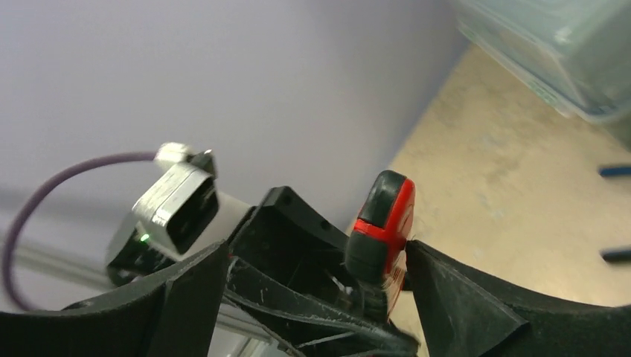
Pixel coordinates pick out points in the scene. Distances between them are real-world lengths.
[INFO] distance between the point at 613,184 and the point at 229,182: 641 millimeters
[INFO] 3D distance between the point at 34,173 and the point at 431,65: 860 millimeters
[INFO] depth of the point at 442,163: 643 millimeters
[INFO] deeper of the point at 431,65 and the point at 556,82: the point at 431,65
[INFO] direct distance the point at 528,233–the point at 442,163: 233 millimeters
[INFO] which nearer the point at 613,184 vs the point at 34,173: the point at 613,184
